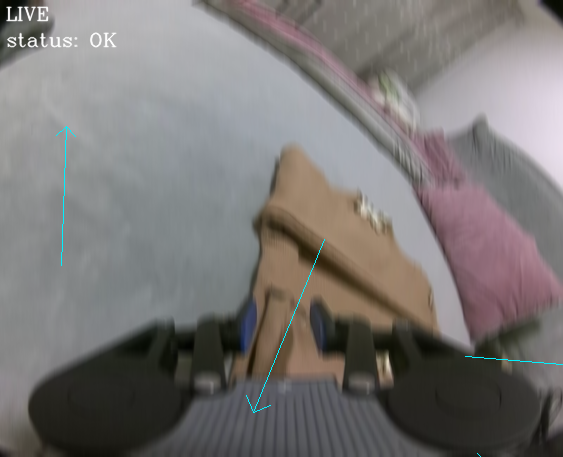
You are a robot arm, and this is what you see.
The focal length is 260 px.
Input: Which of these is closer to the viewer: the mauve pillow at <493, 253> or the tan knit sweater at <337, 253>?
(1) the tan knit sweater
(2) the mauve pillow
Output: (1)
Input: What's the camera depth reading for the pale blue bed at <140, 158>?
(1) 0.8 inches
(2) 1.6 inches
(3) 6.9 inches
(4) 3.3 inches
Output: (3)
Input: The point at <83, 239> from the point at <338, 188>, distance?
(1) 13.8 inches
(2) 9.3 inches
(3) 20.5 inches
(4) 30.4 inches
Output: (1)
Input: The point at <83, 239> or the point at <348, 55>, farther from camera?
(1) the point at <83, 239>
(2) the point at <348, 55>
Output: (2)
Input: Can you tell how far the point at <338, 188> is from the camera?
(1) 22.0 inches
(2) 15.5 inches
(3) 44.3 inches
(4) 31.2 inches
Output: (2)
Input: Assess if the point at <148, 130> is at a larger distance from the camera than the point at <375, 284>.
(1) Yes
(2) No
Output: (2)
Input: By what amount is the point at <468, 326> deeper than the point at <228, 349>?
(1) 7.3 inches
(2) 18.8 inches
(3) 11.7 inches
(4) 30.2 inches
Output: (2)
